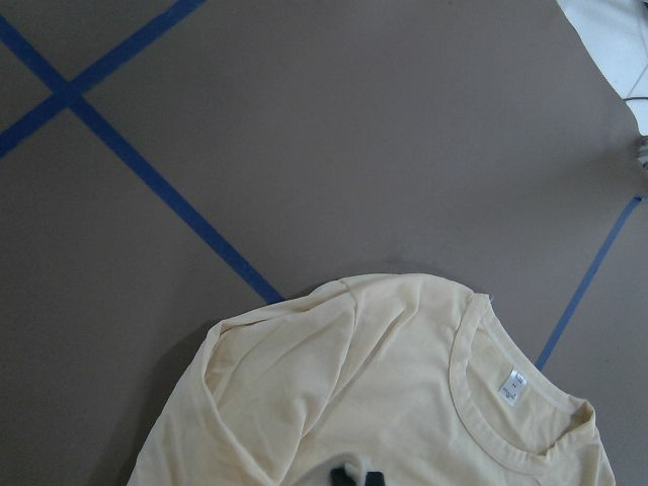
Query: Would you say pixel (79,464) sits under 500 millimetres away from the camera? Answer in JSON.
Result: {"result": true}
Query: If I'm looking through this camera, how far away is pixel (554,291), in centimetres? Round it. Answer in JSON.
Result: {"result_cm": 43}
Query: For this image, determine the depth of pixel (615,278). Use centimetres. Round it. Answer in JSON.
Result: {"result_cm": 47}
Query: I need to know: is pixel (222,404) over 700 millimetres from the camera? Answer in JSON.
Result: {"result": false}
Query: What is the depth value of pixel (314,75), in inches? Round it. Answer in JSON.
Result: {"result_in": 13}
